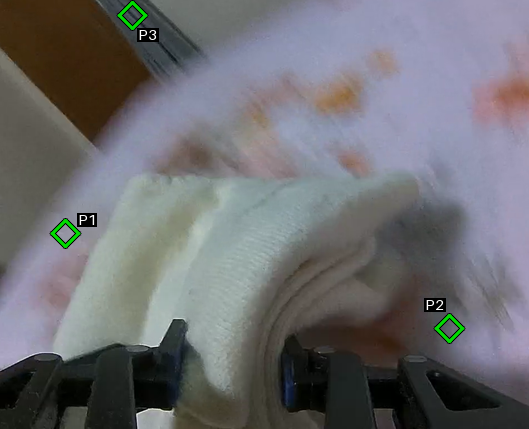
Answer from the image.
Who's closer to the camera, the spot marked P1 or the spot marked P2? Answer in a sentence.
Between the spot marked P2 and the spot marked P1, the nearer to the camera turns out to be the spot marked P2.
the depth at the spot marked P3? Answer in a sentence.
The spot marked P3 has a depth from the camera of 63.3 inches.
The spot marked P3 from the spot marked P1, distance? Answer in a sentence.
The distance from the spot marked P3 to the spot marked P1 is 50.8 inches.
